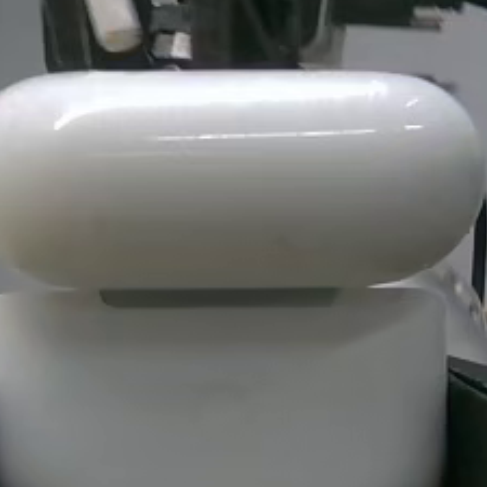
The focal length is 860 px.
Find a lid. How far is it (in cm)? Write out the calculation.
Pixel: (224, 174)
Opposite edges: (220, 70), (223, 288)
Size in pixels = √((223 − 220)² + (288 − 70)²) = 218 px
Physical size ≈ 2.0 cm
Distance from the camera = focal length × physical size ÷ size in pixels = 860 × 2.0 ÷ 218 = 7.9 cm
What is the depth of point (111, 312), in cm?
8.7
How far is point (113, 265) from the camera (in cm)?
7.9
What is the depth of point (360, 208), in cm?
7.5
